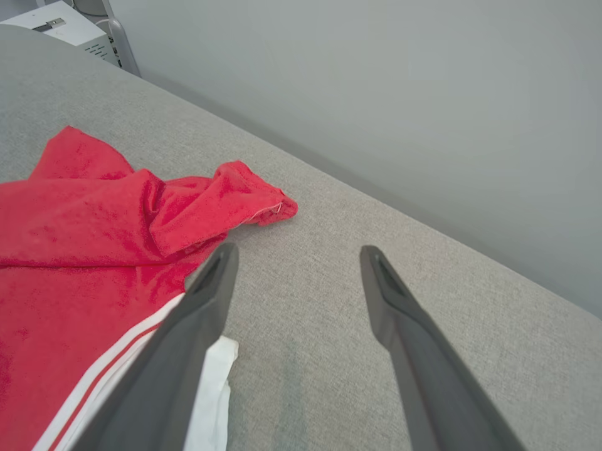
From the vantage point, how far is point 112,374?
20.1 centimetres

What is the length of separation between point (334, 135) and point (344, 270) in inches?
12.09

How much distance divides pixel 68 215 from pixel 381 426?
285mm

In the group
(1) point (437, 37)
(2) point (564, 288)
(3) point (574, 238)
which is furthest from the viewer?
(2) point (564, 288)

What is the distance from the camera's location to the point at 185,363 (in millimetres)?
68

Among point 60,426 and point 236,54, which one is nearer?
point 60,426

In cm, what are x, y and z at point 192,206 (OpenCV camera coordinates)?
(-8.7, -1.5, 24.5)

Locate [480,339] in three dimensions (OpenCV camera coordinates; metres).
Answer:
(0.152, 0.097, 0.268)

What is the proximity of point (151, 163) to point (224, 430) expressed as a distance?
0.837 ft

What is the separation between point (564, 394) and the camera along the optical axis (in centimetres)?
25.5

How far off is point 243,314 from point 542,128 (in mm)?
370

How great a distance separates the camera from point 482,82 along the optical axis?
0.34 m

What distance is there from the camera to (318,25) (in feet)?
1.32

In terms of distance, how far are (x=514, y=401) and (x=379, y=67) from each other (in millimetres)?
378

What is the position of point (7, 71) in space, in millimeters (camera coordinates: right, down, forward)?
(-382, -201, 369)

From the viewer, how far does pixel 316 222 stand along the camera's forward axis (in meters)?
0.31

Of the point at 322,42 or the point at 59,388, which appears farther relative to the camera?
the point at 322,42

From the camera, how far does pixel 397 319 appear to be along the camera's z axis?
79 mm

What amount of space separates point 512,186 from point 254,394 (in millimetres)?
403

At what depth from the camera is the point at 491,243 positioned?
49.7cm

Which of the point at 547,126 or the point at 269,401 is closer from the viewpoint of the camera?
the point at 269,401

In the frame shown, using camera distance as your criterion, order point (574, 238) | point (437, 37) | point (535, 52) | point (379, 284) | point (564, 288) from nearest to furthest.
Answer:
point (379, 284)
point (535, 52)
point (437, 37)
point (574, 238)
point (564, 288)

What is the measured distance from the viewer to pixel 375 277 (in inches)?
3.65
